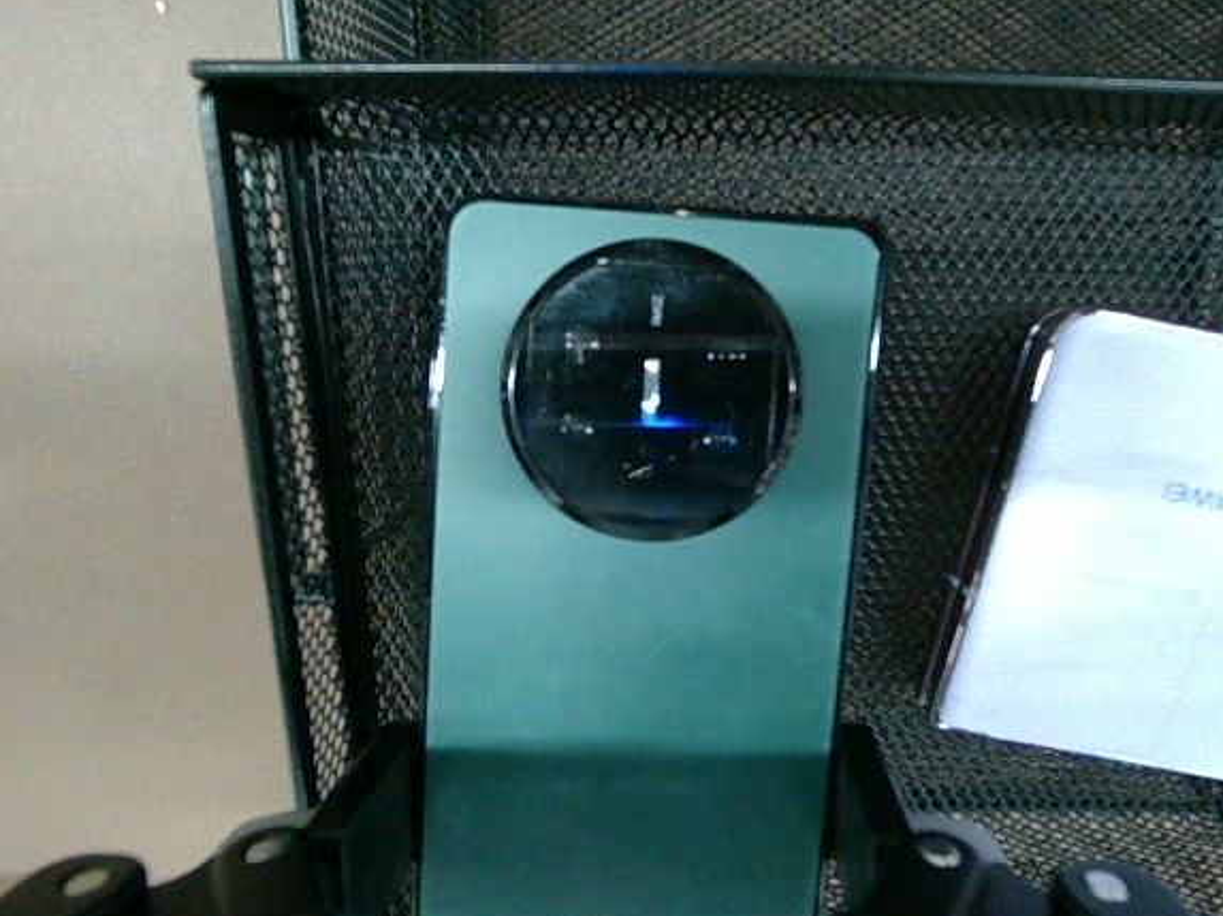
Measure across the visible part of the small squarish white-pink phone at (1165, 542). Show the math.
True size ≈ 8.4 cm
Edges: (1124, 762), (1206, 332)
Size in pixels = sqrt((1206 - 1124)^2 + (762 - 332)^2) = 438 px
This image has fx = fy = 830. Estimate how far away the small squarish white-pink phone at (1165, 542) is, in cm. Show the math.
Depth = focal length * true size / size in pixels = 830 * 8.4 / 438 = 15.9 cm
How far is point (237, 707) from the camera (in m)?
0.312
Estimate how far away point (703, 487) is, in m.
0.131
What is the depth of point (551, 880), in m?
0.141
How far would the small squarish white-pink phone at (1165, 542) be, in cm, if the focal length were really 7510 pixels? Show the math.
Depth = focal length * true size / size in pixels = 7510 * 8.4 / 438 = 144.0 cm
